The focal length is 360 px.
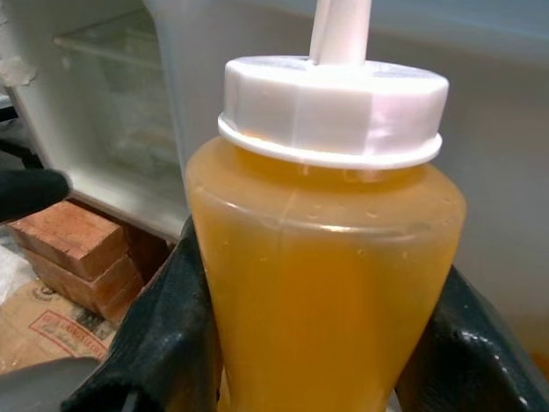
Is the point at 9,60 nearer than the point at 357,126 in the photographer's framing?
No

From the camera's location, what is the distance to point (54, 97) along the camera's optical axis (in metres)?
0.554

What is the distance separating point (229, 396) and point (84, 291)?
667 millimetres

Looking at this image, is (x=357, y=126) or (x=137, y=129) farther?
(x=137, y=129)

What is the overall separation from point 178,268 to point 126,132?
59.4 centimetres

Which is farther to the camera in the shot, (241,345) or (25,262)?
(25,262)

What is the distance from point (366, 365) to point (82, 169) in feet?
2.236

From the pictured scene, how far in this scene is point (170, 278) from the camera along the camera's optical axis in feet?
0.203

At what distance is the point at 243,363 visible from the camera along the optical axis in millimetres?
64

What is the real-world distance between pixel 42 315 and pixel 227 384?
2.588 ft

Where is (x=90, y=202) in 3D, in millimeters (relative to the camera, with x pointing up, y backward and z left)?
(6, -606, 320)

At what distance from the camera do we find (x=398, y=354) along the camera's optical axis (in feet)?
0.202

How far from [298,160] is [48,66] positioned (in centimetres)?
62.4

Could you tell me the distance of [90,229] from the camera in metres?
0.602

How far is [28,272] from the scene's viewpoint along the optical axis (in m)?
0.781

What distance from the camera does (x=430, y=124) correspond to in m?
0.062

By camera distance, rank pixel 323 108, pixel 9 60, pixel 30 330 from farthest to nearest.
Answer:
pixel 30 330 > pixel 9 60 > pixel 323 108

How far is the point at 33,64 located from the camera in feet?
1.682

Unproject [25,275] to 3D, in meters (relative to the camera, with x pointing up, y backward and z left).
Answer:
(-0.154, -0.776, 0.553)

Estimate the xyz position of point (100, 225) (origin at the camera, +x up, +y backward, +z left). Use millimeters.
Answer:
(-34, -609, 302)

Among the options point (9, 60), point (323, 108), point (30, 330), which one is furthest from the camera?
point (30, 330)

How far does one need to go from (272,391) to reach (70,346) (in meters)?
0.727

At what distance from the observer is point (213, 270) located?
0.201ft
